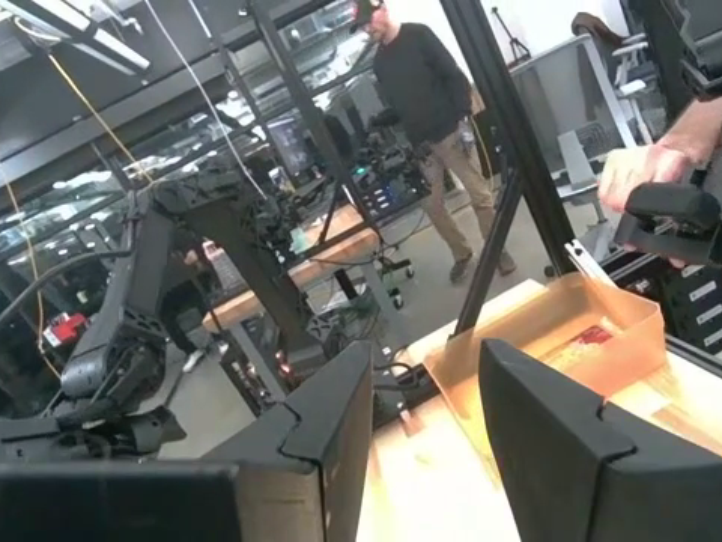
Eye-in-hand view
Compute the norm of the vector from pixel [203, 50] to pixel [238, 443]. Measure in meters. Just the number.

4.135

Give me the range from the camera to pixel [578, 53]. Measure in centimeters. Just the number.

242.2

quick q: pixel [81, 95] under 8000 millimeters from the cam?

Yes.

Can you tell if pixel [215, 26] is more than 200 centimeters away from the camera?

Yes.

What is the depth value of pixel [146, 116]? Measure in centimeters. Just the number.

380.6

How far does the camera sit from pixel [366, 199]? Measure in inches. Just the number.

85.1

